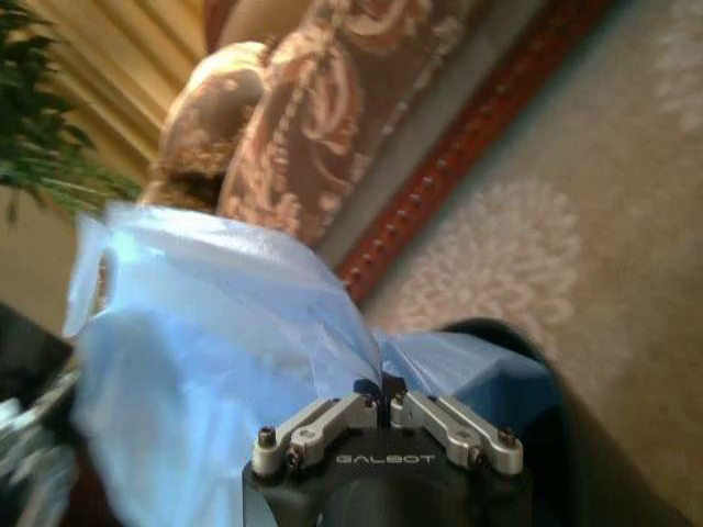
1. Give me the range from the camera to the spot at pixel (101, 71). (in inches) Leave out the unit.
85.2
2. What's nearer the camera in this picture, the spot at pixel (201, 48) or the spot at pixel (660, 131)?
spot at pixel (660, 131)
3. Estimate depth: the spot at pixel (634, 163). (in inches) Leave out the unit.
21.3
4. What depth does the camera see the spot at pixel (452, 251) at (inches)? Leave out the unit.
32.2
5. Let me check the distance from the spot at pixel (452, 251) to the spot at pixel (101, 71). (in inches) Leave out the unit.
94.0
6. Please give distance of the spot at pixel (634, 163) from the spot at pixel (201, 48). (in inches) Leave out the unit.
90.7
